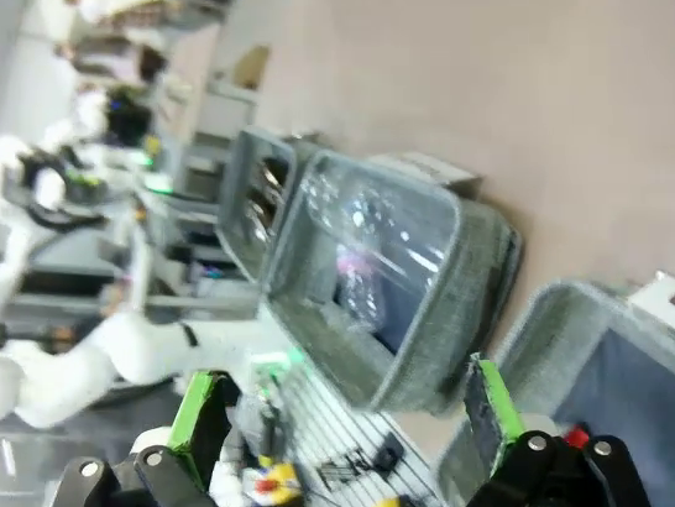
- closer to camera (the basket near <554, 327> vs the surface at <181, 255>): the basket near <554, 327>
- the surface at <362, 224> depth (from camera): 538 mm
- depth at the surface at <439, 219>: 466 mm
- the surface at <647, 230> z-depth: 299 mm
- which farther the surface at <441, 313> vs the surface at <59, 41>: the surface at <59, 41>
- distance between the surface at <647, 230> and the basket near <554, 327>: 111 mm
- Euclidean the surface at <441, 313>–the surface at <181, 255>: 2206 mm
